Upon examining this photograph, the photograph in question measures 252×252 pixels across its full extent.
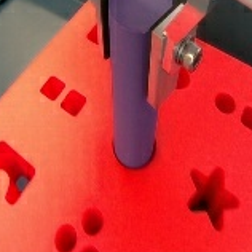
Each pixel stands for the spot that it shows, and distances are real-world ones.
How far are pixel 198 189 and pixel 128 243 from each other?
0.231 ft

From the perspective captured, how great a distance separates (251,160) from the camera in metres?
0.198

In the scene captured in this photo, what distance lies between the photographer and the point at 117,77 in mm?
142

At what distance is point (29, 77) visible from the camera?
9.18 inches

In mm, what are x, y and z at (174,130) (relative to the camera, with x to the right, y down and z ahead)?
(41, 2, 209)

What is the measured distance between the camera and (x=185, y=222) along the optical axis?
0.581 ft

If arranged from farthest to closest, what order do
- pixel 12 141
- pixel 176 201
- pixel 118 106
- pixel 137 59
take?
pixel 12 141 > pixel 176 201 > pixel 118 106 > pixel 137 59

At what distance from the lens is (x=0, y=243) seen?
170 mm

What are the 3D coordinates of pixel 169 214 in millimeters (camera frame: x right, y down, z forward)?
(31, 47, 179)

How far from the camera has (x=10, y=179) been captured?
191 mm

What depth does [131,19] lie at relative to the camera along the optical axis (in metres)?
0.119

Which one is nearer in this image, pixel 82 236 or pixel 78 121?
pixel 82 236

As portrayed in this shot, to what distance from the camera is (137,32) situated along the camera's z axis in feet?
0.382

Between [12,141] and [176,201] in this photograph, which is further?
[12,141]

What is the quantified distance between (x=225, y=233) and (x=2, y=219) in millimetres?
157

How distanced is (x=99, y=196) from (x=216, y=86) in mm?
130

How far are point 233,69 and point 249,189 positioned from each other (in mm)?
93
